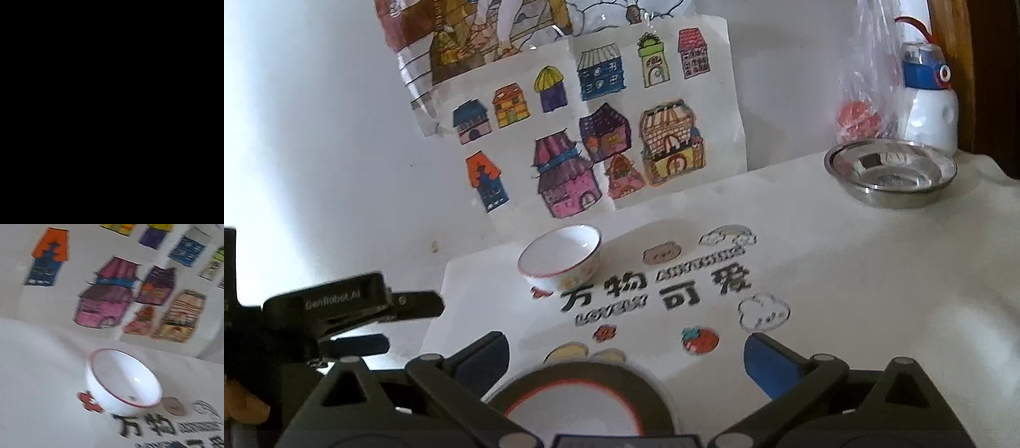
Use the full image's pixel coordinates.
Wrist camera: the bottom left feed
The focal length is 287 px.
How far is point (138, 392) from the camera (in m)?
0.328
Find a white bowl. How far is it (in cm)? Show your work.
Pixel: (123, 383)
Opposite edges: (90, 356), (148, 409)
Apparent size = √((148 - 90)² + (409 - 356)²) = 79 px
Actual size ≈ 8.4 cm
Depth = focal length · actual size / apparent size = 287 · 8.4 / 79 = 30.5 cm
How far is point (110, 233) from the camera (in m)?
0.315
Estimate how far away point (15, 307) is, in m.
0.356
